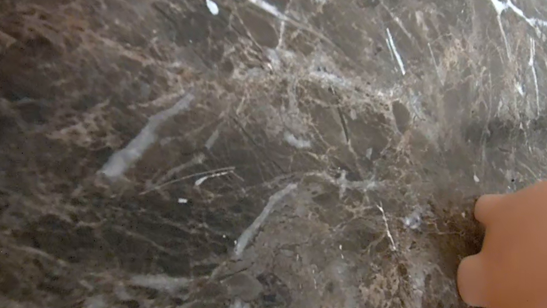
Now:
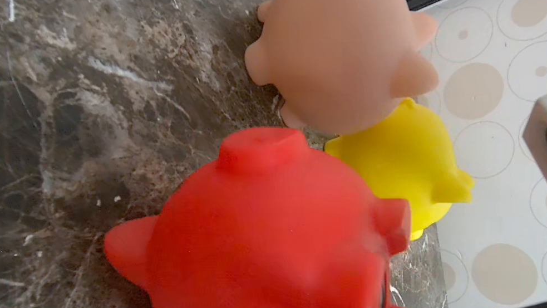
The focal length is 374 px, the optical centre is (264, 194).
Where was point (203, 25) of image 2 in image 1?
[418, 256]
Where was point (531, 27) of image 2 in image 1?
out of view
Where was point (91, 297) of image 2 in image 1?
out of view
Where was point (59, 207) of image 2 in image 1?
out of view
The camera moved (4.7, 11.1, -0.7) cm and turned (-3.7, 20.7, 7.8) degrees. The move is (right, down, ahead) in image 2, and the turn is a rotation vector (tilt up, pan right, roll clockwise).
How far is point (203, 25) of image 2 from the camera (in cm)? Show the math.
Same point in image 1: (418, 256)
Lens distortion: small, but non-square pixels can throw off triangulation
Depth ≈ 23.6 cm
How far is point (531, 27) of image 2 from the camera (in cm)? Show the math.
Same point in image 1: out of view, so can't triangulate
Depth ≈ 69.4 cm
